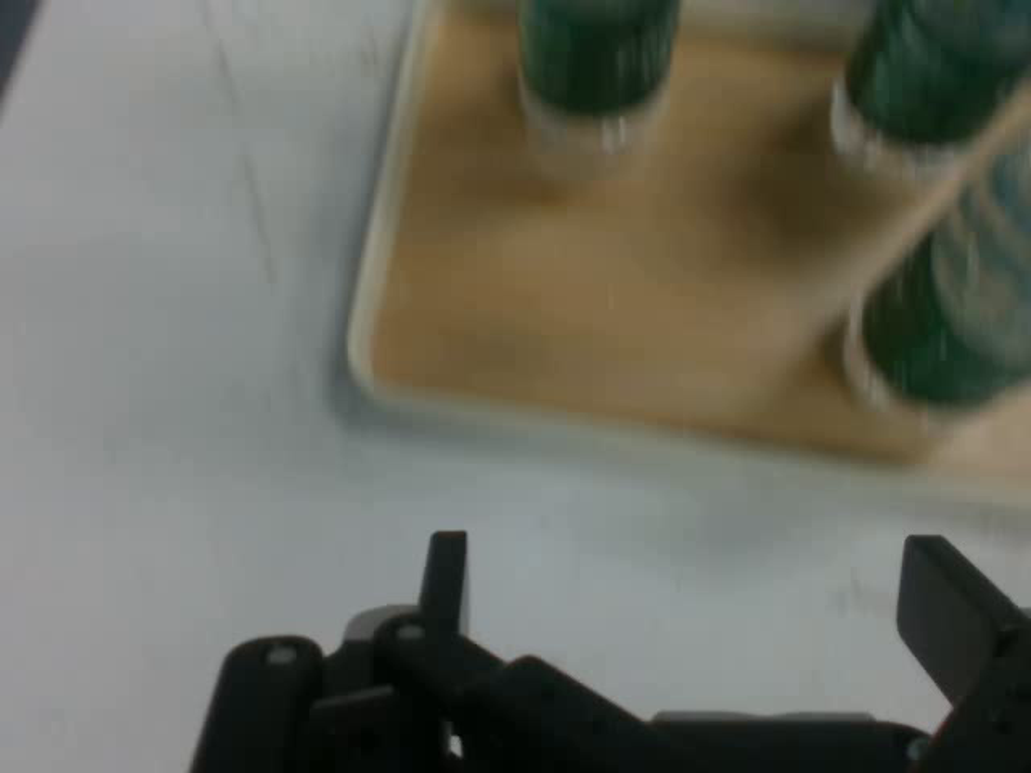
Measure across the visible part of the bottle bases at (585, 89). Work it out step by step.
Physical span ≈ 5.2 cm
Endpoints: (521, 89), (664, 89)
Apparent span = 664 - 521 = 143 px
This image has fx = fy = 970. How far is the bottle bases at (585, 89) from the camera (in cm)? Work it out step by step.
Depth = focal length * physical span / apparent span = 970 * 5.2 / 143 = 35.3 cm
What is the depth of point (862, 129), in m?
0.370
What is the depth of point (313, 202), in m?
0.403
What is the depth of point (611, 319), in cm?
38.0
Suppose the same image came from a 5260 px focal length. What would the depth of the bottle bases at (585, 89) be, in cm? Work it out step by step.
Depth = focal length * physical span / apparent span = 5260 * 5.2 / 143 = 191.3 cm
